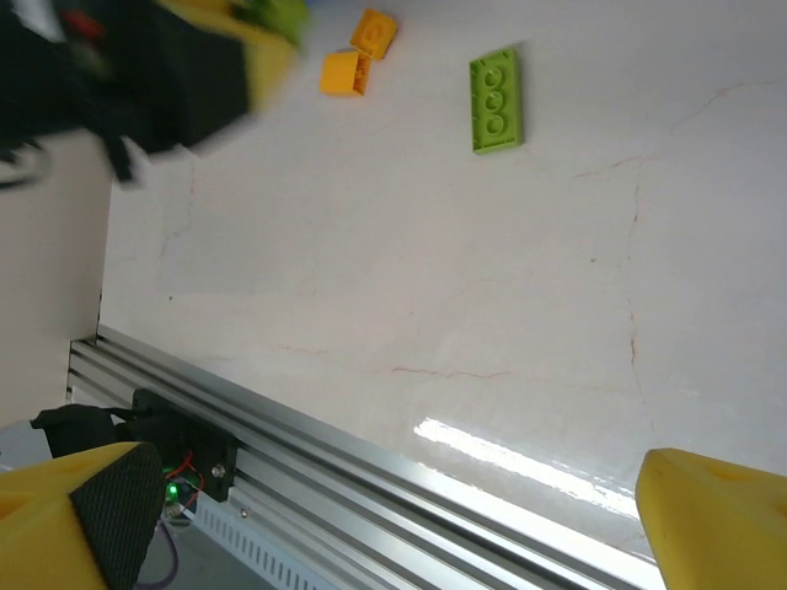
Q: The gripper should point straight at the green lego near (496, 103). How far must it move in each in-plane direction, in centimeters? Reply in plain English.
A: The sideways and vertical offset from the gripper's axis to the green lego near (496, 103) is 7 cm to the right and 4 cm up.
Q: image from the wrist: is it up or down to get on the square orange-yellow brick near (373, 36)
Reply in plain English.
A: To point straight at the square orange-yellow brick near (373, 36), the robot's hand shifts in its camera picture up.
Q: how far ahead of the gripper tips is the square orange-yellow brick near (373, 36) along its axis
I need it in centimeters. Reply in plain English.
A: The forward distance from the fingertips along the tool axis to the square orange-yellow brick near (373, 36) is 36 cm.
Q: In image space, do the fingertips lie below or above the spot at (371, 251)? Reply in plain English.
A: The fingertips appear below the spot at (371, 251) in the photo.
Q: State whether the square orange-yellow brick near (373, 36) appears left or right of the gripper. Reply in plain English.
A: Relative to the gripper, the square orange-yellow brick near (373, 36) is on the left.
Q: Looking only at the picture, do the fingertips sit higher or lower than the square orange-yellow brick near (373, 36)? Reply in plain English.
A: The fingertips are lower in the picture.
